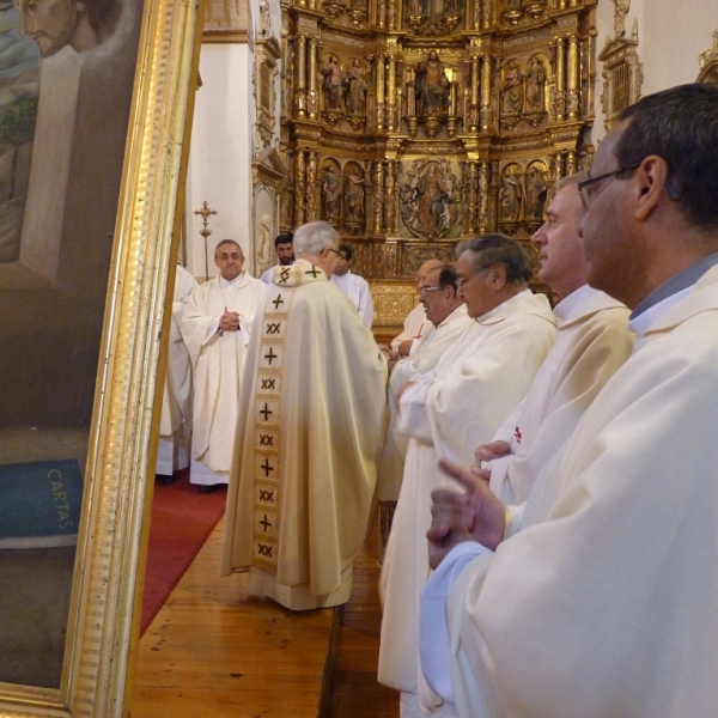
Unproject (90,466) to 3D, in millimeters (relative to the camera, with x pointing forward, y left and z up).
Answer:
(1610, 581, -231)

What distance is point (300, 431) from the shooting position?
3.71 metres

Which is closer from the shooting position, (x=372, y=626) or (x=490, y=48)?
(x=372, y=626)

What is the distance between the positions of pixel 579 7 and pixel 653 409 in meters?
14.4

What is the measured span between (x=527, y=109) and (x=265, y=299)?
473 inches

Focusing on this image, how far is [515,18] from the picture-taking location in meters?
14.6

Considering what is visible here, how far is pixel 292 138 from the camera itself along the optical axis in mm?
13758

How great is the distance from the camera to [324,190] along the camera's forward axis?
14.3 metres

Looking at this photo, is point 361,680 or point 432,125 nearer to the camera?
point 361,680

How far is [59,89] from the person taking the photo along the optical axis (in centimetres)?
179

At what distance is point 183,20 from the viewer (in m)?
1.70

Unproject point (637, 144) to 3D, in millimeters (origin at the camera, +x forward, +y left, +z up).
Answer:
(1247, -466, 359)

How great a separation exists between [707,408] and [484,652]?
48 centimetres

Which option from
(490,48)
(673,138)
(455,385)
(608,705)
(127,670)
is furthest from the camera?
(490,48)

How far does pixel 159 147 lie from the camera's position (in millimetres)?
1674

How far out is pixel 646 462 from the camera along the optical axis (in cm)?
98

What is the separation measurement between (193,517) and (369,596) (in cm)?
152

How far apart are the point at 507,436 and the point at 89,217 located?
1.40 m

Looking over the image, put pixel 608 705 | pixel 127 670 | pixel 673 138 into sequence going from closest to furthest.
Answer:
pixel 608 705, pixel 673 138, pixel 127 670

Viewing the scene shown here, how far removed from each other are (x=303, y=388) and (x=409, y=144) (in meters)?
12.0

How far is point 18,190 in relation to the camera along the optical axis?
181cm

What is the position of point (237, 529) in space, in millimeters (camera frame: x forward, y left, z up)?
(3855, 628, -882)
